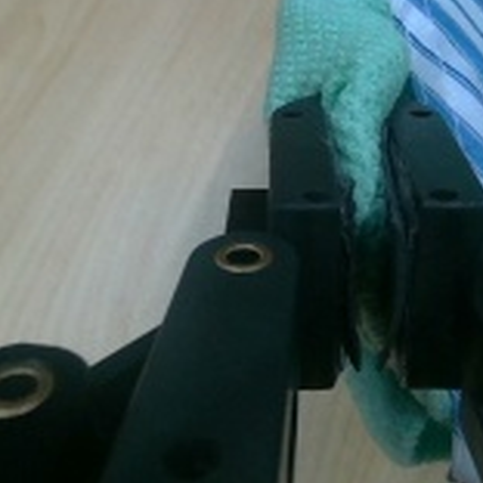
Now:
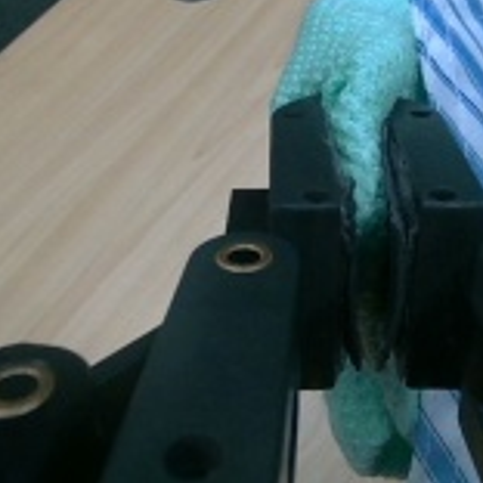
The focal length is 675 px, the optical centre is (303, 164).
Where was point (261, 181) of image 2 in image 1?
out of view
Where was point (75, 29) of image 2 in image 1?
out of view
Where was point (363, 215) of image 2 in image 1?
moved
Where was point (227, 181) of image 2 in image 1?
out of view
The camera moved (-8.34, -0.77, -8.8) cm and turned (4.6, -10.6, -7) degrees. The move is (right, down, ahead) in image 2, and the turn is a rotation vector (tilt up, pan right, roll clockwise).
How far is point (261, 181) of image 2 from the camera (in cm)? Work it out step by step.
In image 1: out of view, so can't triangulate
Depth by eye ≈ 35.5 cm
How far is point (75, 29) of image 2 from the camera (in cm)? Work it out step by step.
In image 1: out of view, so can't triangulate
Depth by eye ≈ 45.7 cm
